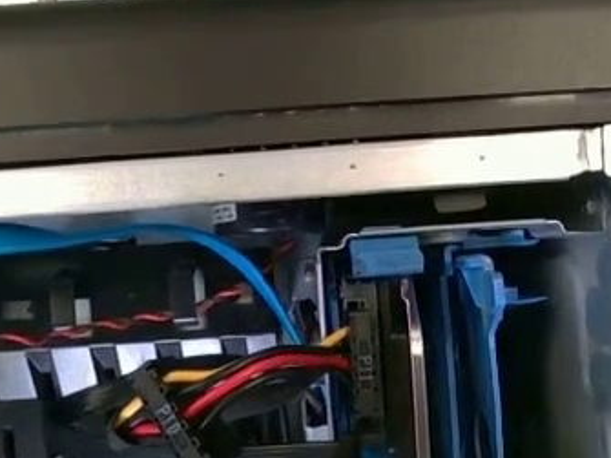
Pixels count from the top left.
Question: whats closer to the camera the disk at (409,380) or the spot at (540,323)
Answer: The disk at (409,380).

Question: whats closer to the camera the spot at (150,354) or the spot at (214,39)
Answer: The spot at (214,39).

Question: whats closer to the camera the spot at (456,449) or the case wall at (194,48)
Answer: The case wall at (194,48).

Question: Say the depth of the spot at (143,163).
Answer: 15.8 centimetres.

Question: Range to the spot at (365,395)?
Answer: 17.2 centimetres.

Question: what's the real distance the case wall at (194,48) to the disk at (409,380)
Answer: 9.2 centimetres.

